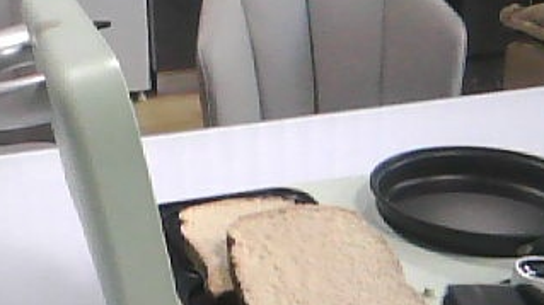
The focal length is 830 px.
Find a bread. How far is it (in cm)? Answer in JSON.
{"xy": [328, 299], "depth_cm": 47.7}
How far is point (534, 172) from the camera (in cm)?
67.3
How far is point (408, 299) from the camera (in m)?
0.48
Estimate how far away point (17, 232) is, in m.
0.74
